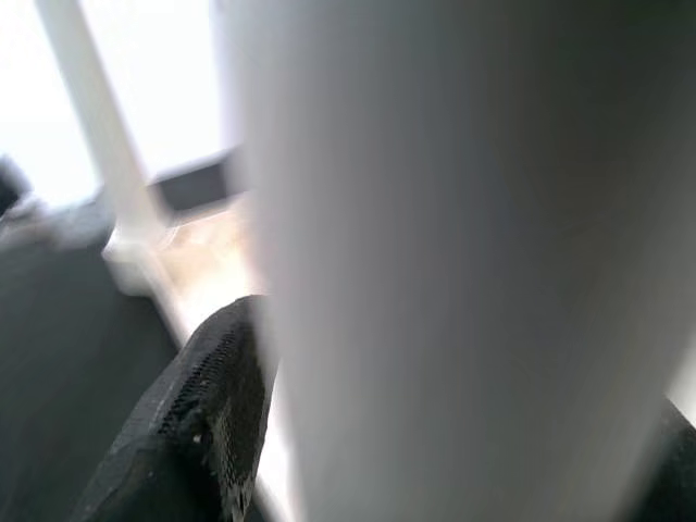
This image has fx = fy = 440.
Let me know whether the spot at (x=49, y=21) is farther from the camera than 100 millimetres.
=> Yes
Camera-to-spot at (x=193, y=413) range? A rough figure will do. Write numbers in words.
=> Fifty-eight millimetres
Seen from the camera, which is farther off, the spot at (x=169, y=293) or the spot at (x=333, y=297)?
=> The spot at (x=169, y=293)
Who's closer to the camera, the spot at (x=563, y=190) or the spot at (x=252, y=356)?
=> The spot at (x=563, y=190)
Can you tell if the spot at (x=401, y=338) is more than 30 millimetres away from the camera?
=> Yes
